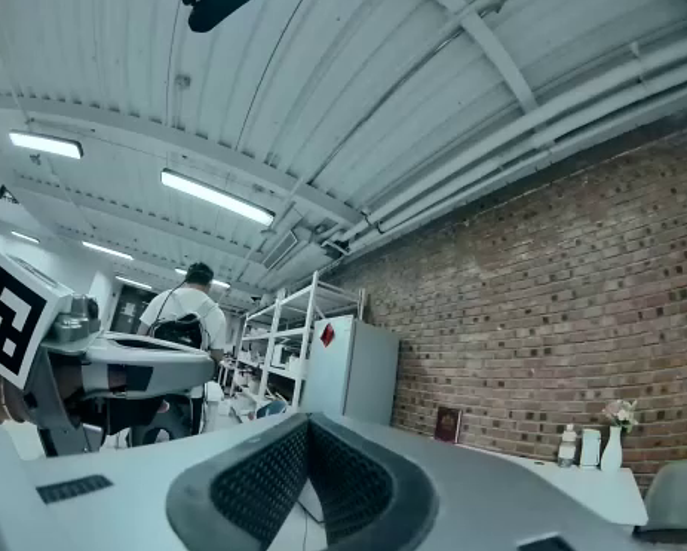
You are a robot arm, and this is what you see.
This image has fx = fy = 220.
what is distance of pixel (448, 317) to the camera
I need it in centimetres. 161.0 cm
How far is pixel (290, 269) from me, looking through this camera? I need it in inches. 142.0 in
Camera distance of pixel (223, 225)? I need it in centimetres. 311.5 cm
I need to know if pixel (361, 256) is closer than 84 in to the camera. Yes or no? No
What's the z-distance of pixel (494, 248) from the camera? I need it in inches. 58.6 in
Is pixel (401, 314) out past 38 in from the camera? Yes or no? Yes
